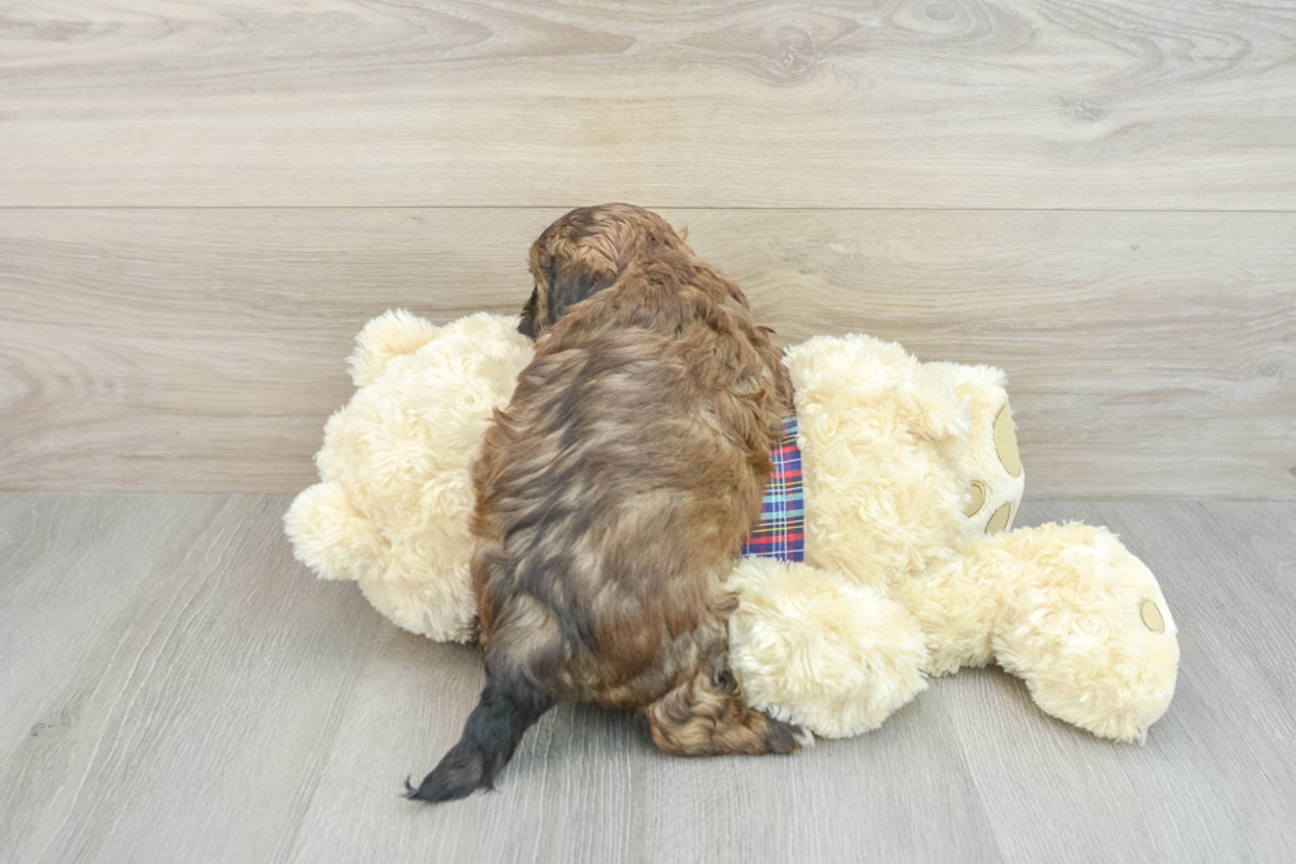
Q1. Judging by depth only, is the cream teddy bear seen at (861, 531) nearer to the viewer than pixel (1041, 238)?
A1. Yes

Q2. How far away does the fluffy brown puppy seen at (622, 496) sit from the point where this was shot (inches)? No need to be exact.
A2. 23 in

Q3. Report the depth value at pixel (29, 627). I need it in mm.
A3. 724 mm

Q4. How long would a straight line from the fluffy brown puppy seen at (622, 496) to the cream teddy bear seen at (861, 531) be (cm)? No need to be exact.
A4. 14 cm

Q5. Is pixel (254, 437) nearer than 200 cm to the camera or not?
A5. Yes

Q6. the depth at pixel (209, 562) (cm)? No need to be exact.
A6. 79 cm

